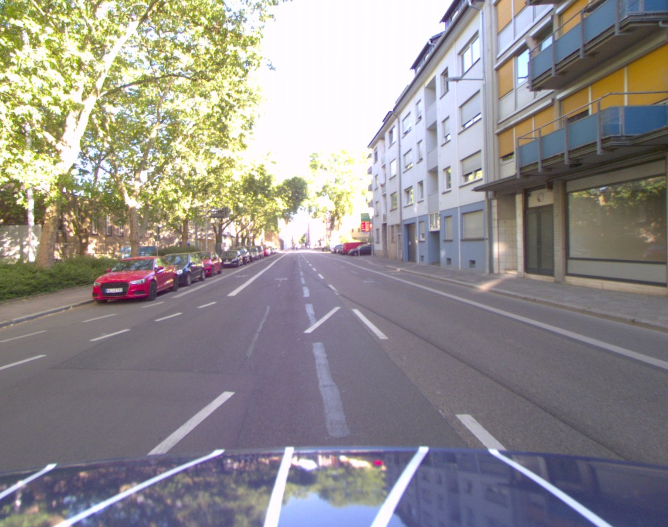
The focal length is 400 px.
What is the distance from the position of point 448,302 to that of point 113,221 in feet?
164

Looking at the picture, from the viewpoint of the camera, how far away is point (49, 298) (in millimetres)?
12725

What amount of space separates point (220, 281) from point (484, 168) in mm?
13523

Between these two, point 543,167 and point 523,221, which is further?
point 523,221

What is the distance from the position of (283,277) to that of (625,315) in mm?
14500

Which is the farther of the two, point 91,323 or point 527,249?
point 527,249

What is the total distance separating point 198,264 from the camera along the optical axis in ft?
60.9

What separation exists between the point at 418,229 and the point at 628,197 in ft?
50.9

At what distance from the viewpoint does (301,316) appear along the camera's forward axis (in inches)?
375

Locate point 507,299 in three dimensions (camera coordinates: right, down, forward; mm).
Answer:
(5120, 1064, 12762)

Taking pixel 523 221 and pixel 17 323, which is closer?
pixel 17 323

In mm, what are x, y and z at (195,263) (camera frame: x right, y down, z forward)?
(-6639, -19, 18083)

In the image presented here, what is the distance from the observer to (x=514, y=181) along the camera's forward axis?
576 inches

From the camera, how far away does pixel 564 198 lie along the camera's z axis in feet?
45.1

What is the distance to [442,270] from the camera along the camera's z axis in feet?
74.4

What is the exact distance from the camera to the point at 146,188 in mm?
24698

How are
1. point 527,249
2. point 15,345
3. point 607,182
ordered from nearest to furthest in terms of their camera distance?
1. point 15,345
2. point 607,182
3. point 527,249

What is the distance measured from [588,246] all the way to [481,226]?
6064 millimetres

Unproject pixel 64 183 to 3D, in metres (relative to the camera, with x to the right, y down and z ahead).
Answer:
(-9.15, -2.70, 12.30)

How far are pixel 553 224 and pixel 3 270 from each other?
1909 cm

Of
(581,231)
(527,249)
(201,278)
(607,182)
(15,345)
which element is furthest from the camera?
(201,278)

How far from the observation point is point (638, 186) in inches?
450

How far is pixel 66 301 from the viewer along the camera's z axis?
40.2 feet
